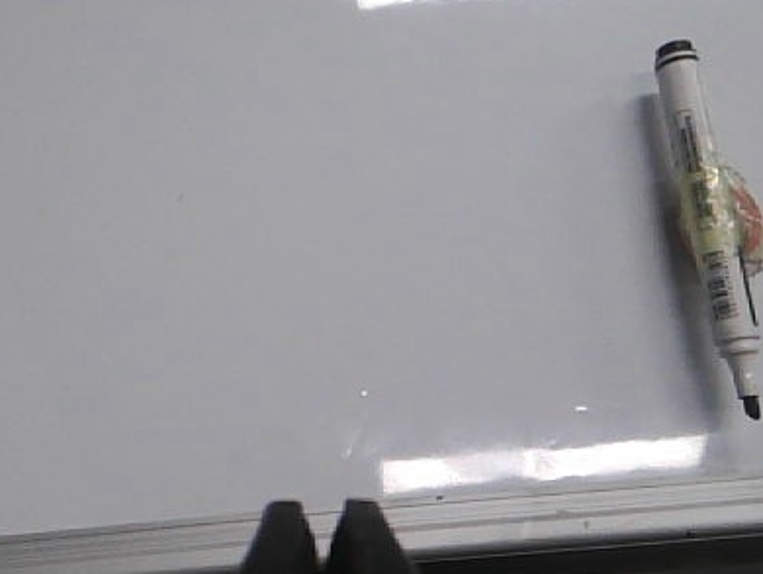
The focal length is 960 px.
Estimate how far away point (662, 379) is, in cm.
34.2
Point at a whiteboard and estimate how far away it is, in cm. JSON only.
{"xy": [139, 228], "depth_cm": 36.6}
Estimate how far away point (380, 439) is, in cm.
34.1
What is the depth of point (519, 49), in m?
0.383
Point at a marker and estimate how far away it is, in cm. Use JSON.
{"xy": [709, 216], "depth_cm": 33.4}
